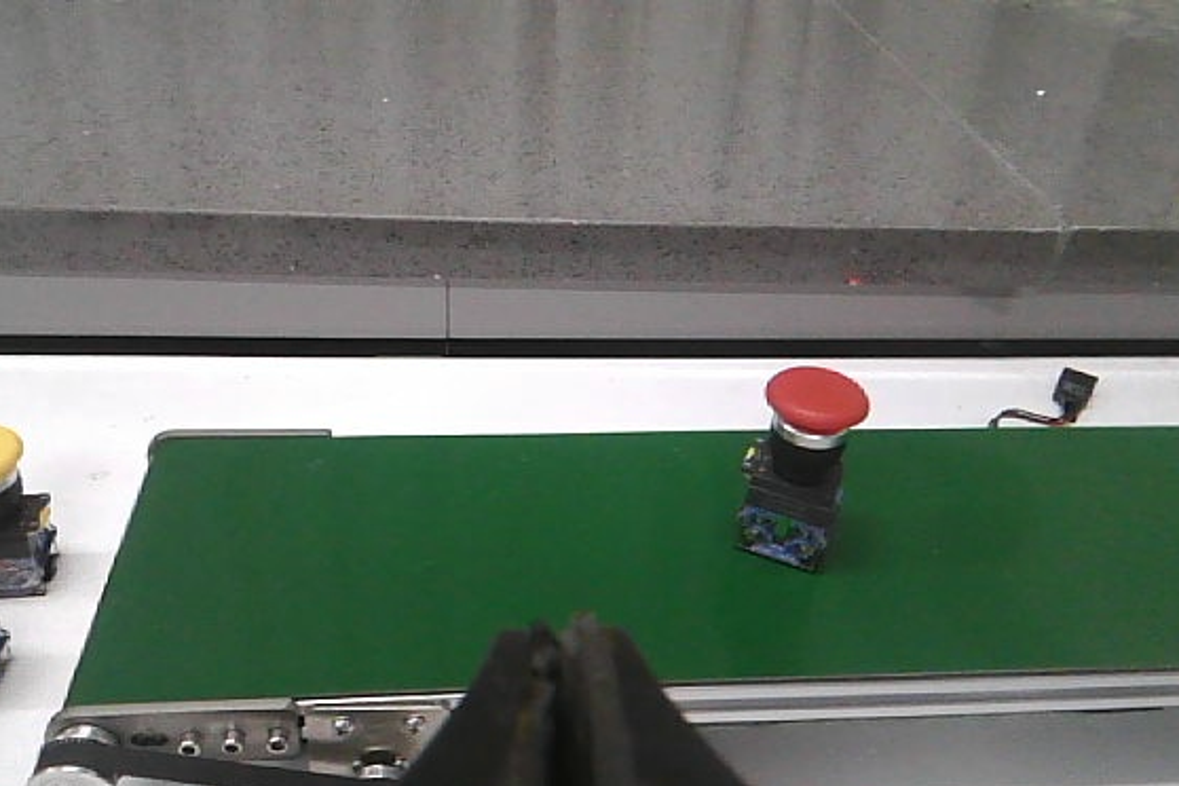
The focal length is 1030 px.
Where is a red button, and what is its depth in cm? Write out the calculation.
Position in the image: (816, 400)
Edge pixels: (768, 401), (867, 401)
Size in pixels = 867 − 768 = 99 px
Actual size ≈ 3.8 cm
Depth = focal length × actual size / size in pixels = 1030 × 3.8 / 99 = 39.5 cm
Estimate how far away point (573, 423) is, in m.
0.60
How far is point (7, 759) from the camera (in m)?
0.41
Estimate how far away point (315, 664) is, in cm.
36.5
